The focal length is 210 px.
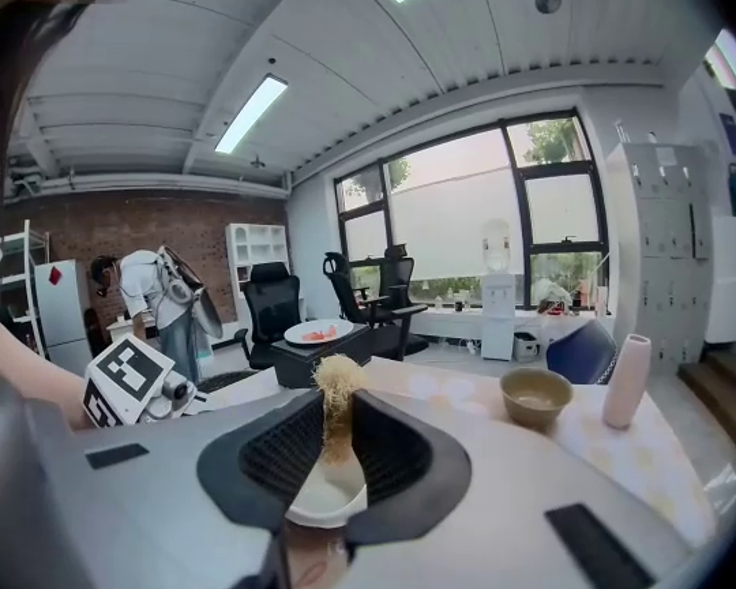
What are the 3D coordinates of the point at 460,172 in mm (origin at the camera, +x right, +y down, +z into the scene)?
(1165, -1481, 2247)

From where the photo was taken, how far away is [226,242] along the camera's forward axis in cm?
264.3

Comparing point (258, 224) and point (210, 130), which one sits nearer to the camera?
point (210, 130)

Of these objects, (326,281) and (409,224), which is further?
(326,281)

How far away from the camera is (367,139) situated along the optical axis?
2.35 m

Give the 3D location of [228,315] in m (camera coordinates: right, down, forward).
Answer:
(-2.115, 0.336, 2.704)

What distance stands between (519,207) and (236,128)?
2.99 m

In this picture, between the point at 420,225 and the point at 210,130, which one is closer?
the point at 210,130

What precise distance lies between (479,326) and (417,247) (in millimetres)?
1300

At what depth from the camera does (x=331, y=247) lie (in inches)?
122.45

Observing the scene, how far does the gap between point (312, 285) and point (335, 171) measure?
75.66 inches

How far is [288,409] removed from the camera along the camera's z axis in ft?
0.25

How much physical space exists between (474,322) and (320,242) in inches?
97.59

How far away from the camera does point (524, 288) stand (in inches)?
82.14

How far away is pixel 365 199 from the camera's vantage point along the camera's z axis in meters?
3.00

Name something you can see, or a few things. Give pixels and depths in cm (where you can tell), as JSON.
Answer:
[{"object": "tuft", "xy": [338, 386], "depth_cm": 10.3}, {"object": "bowl", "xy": [537, 398]}]

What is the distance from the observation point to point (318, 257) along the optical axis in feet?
10.76

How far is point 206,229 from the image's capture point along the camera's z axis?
2400 millimetres
